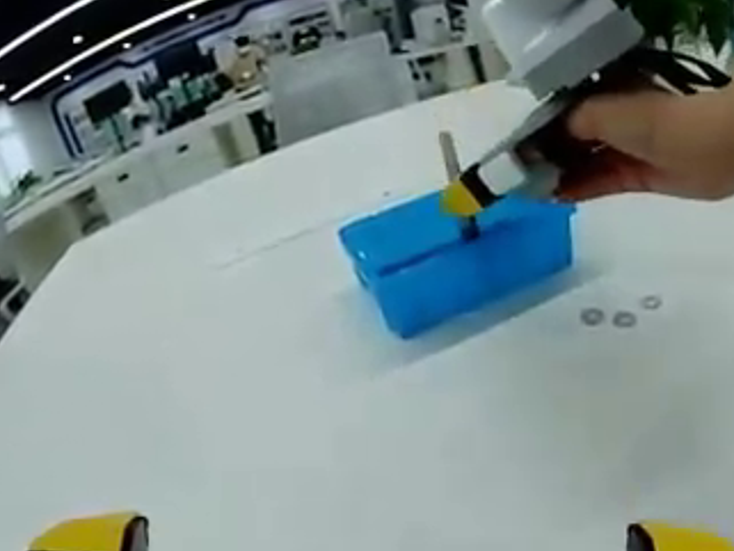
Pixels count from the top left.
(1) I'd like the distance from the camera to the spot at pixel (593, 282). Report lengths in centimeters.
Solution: Close to 34.0 centimeters.
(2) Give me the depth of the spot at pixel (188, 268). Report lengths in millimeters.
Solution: Estimated at 617 millimeters.
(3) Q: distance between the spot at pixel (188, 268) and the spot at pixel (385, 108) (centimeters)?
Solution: 125.1 centimeters
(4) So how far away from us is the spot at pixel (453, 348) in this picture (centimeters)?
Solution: Looks like 32.6 centimeters.
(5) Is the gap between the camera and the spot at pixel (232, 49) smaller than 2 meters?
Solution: No.
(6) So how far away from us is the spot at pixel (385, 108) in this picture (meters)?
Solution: Somewhere near 1.674 meters.
